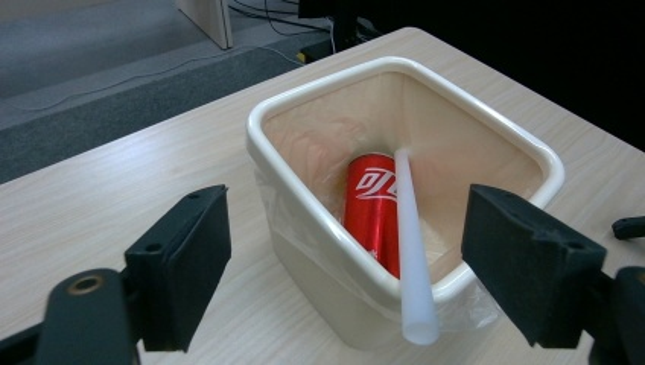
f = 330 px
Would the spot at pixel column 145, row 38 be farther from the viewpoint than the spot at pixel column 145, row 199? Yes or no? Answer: yes
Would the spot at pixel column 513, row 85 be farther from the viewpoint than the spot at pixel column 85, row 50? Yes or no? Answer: no
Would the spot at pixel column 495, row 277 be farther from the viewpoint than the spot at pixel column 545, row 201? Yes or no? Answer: no
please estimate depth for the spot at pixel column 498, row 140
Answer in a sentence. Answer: The estimated depth of the spot at pixel column 498, row 140 from the camera is 23.4 centimeters.
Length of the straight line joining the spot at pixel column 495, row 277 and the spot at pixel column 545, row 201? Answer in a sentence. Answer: The distance separating the spot at pixel column 495, row 277 and the spot at pixel column 545, row 201 is roughly 13.0 centimeters.
